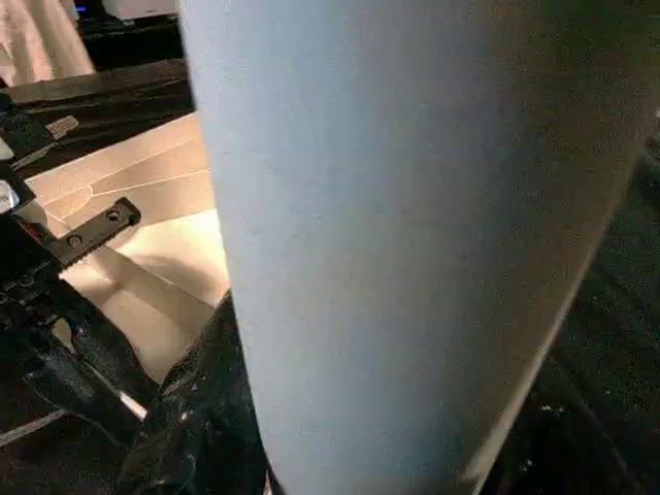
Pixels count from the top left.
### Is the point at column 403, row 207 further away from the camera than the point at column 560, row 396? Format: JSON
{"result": false}

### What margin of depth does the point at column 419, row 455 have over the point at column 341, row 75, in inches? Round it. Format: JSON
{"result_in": 1}

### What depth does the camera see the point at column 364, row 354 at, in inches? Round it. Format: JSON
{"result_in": 2}

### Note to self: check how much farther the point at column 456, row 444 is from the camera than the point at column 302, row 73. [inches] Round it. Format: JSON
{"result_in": 1}

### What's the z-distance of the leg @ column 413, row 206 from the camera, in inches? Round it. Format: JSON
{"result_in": 2}

